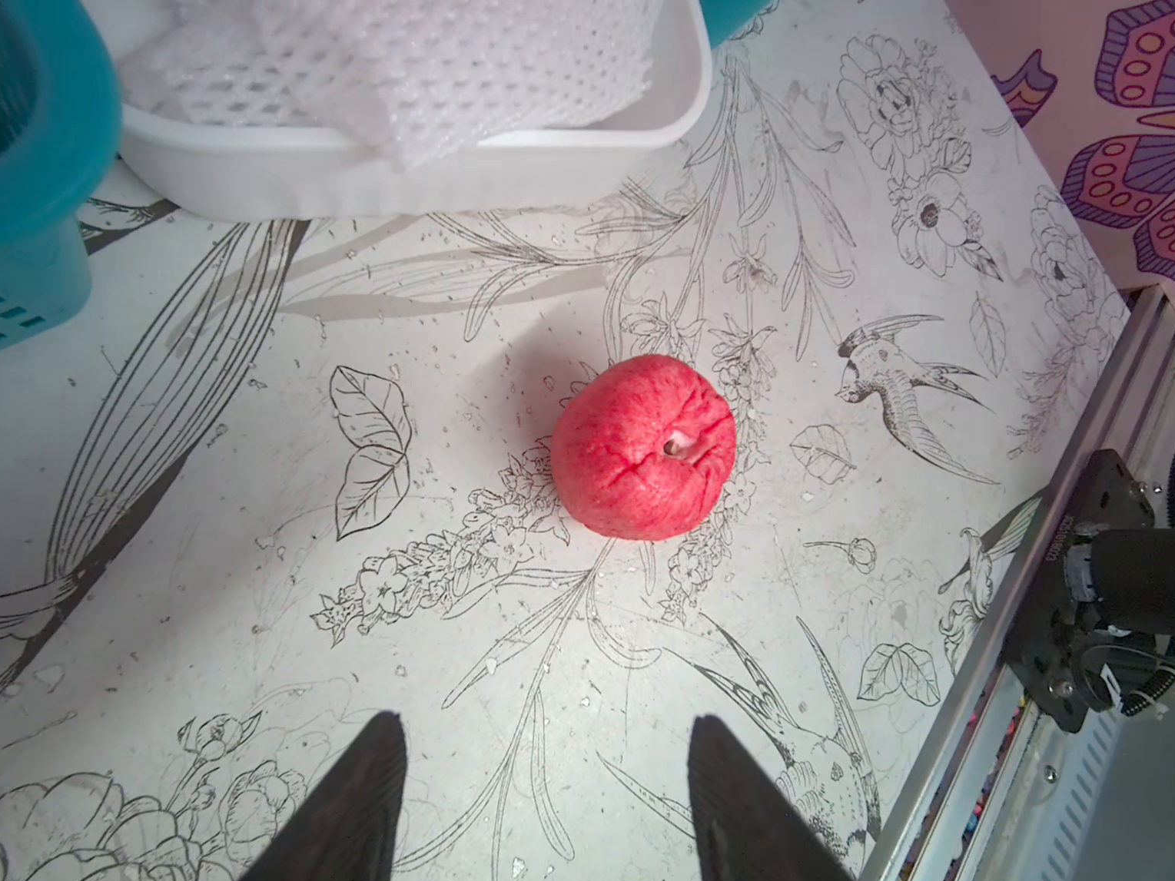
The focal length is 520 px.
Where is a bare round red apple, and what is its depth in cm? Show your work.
Location: (645, 430)
Opposite edges: (571, 402), (718, 500)
Size in pixels = sqrt((718 - 571)^2 + (500 - 402)^2) = 177 px
Actual size: about 6.6 cm
Distance from the camera = focal length * actual size / size in pixels = 520 * 6.6 / 177 = 19.4 cm
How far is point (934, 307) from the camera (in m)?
0.360
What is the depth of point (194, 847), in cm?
17.4
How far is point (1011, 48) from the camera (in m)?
0.455
